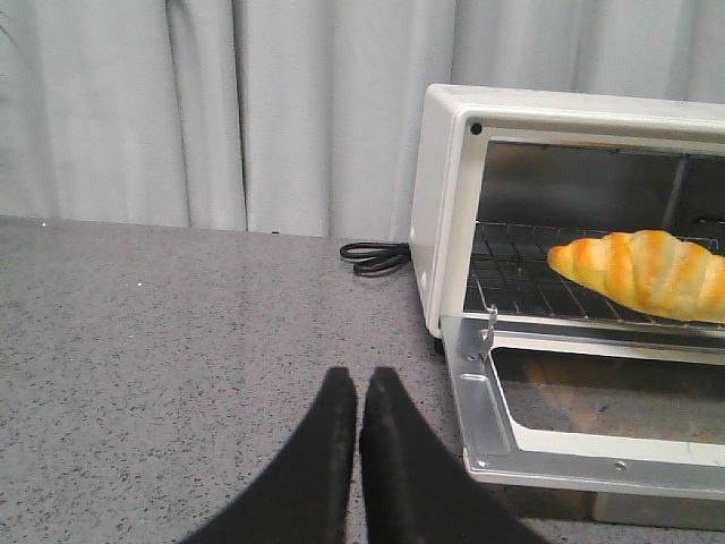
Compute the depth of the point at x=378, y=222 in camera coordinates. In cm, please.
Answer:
72.4cm.
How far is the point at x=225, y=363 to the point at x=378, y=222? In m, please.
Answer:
0.339m.
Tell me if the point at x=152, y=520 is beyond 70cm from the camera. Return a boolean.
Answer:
False
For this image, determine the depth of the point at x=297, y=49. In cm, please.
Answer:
63.6cm.
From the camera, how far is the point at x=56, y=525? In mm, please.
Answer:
288mm.
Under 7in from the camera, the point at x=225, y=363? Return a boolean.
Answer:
False
